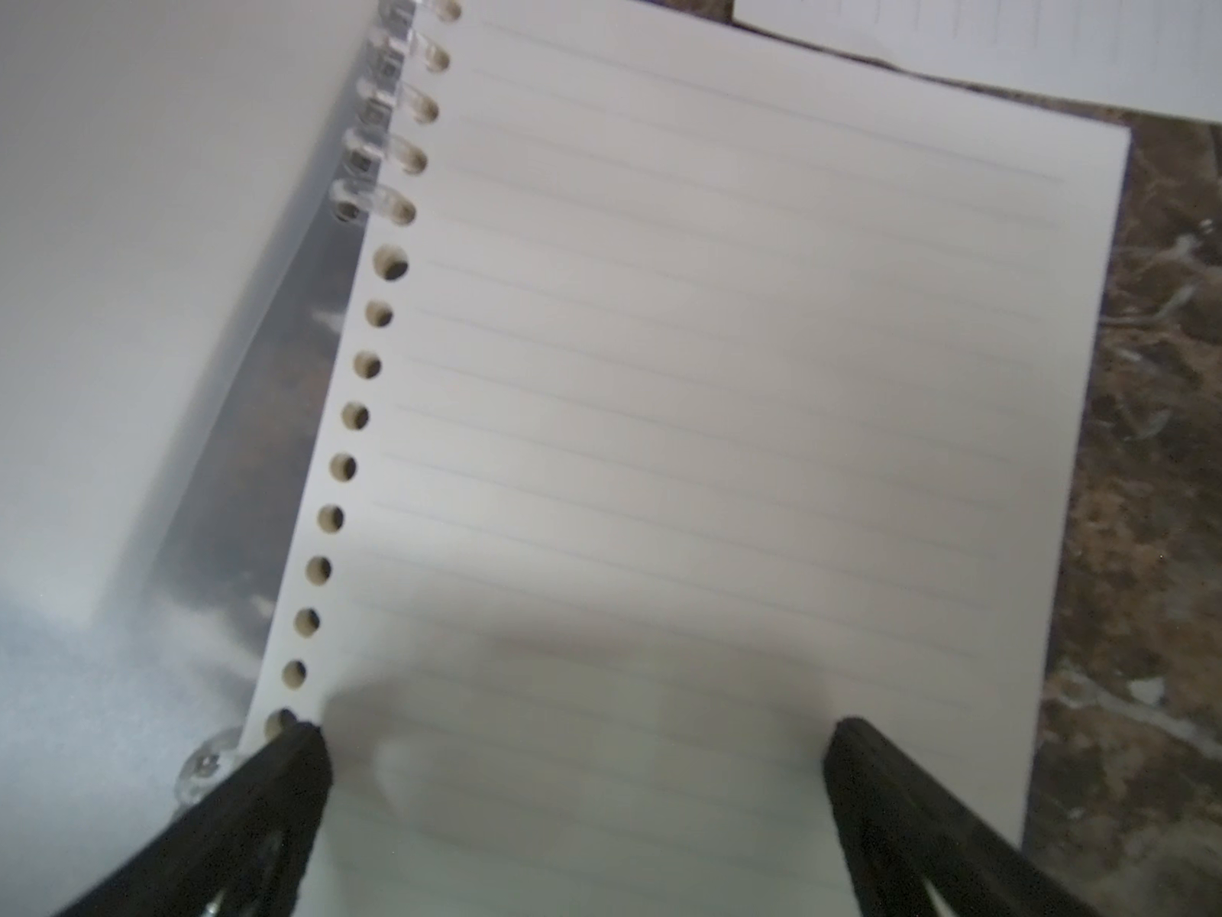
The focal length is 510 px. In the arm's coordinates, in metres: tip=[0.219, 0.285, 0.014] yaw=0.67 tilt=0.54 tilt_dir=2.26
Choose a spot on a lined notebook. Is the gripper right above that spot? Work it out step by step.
Lined notebook: pixel (690, 479)
Where the gripper would land: (581, 738)
Gap right in the image ≈ 0.022 m
Gap up in the image ≈ 0.047 m
Image right, in the arm's axes = (cos(yaw), sin(yaw)) = (cos(0.67), sin(0.67)) = (0.784, 0.621)
Image up, in the arm's axes = (-sin(yaw), cos(yaw)) = (-0.621, 0.784)
Move = gap right * image right + gap up * image up = 0.022 * (0.784, 0.621) + 0.047 * (-0.621, 0.784) = (-0.012, 0.051) m
Goal = tip + move = (0.219, 0.285) + (-0.012, 0.051) = (0.207, 0.336) m
Length of the move = sqrt((-0.012)^2 + 0.051^2) = 0.052 m
Lined up (within 0.02 m)? 0.052 >= 0.02, so no
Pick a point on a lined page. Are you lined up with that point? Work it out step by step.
Lined page: pixel (1149, 55)
Where the gripper would land: (581, 738)
Gap right in the image ≈ 0.123 m
Gap up in the image ≈ 0.134 m
Image right, in the arm's axes = (cos(yaw), sin(yaw)) = (cos(0.67), sin(0.67)) = (0.784, 0.621)
Image up, in the arm's axes = (-sin(yaw), cos(yaw)) = (-0.621, 0.784)
Move = gap right * image right + gap up * image up = 0.123 * (0.784, 0.621) + 0.134 * (-0.621, 0.784) = (0.013, 0.181) m
Goal = tip + move = (0.219, 0.285) + (0.013, 0.181) = (0.232, 0.466) m
Length of the move = sqrt(0.013^2 + 0.181^2) = 0.181 m
Lined up (within 0.02 m)? 0.181 >= 0.02, so no
